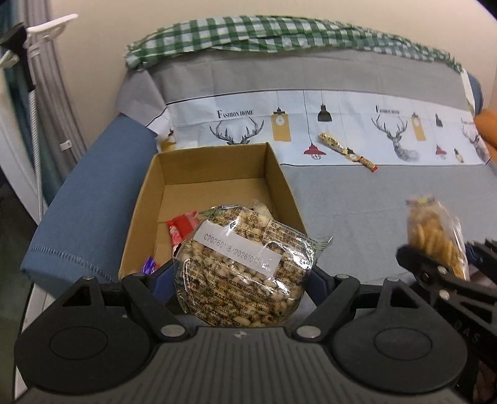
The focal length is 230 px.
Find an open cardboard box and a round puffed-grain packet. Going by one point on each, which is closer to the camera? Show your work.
Open cardboard box: pixel (214, 171), depth ≈ 57.4 cm
Round puffed-grain packet: pixel (245, 270), depth ≈ 12.1 cm
Comparison: 12.1 < 57.4
Closer to the camera: round puffed-grain packet
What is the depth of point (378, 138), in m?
0.728
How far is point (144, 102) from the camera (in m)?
0.648
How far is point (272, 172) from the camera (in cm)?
51.9
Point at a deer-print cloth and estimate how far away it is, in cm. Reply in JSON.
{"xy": [357, 130], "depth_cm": 73.7}
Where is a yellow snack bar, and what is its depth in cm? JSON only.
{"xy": [346, 151], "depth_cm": 70.6}
